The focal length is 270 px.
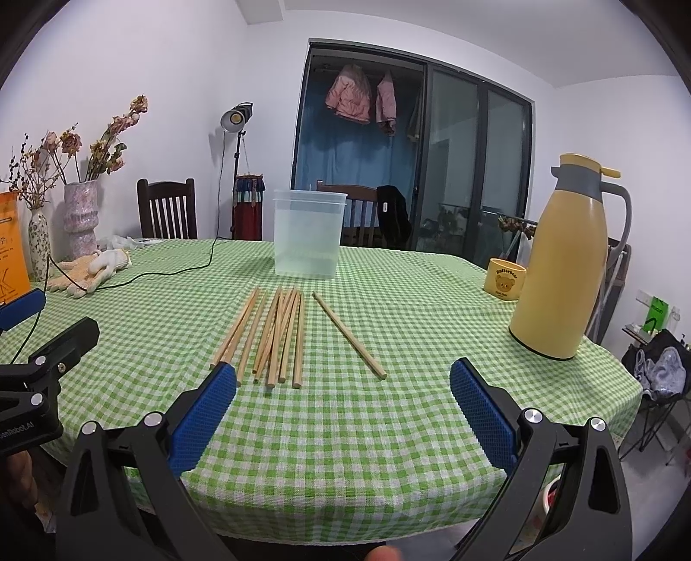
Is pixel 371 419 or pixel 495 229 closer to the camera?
pixel 371 419

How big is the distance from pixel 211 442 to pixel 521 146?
3081 millimetres

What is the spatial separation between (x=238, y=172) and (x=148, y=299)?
5.506 ft

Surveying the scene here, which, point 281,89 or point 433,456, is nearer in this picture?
point 433,456

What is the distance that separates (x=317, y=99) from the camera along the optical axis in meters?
2.603

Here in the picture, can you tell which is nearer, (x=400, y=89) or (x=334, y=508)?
(x=334, y=508)

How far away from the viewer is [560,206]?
0.268 m

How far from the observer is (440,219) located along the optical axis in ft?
7.492

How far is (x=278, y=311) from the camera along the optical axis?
0.368 m

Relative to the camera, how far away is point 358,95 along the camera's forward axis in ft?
7.501

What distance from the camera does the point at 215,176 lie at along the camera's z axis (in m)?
1.687

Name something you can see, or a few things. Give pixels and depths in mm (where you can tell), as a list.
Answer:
- mug (504, 278): 510 mm
- clear container (309, 235)
- yellow flask (562, 268): 273 mm

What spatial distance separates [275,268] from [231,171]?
1574 mm

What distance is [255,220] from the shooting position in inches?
70.71

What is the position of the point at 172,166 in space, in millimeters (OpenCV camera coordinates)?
(-928, -655, 1133)

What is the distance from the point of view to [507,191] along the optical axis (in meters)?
2.168

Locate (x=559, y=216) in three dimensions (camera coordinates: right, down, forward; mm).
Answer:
(303, -97, 270)

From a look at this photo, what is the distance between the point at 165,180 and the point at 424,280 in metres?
1.338
